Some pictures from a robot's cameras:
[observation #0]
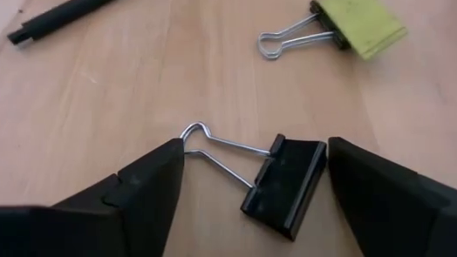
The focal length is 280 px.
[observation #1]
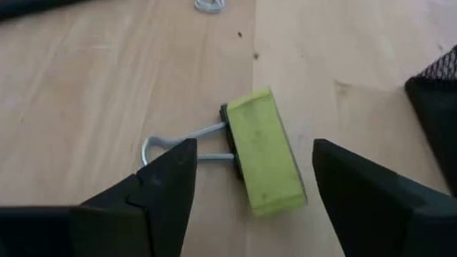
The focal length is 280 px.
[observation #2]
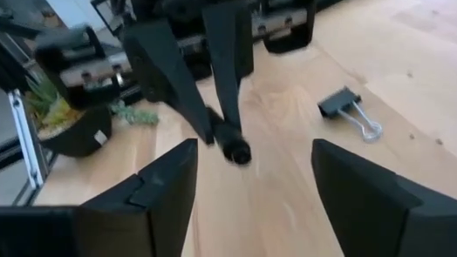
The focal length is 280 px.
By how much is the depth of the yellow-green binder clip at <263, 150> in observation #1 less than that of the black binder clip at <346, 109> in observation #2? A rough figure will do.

14 cm.

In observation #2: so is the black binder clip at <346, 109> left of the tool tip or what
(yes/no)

No.

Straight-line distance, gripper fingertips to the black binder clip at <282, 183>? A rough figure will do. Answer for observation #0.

3 cm.

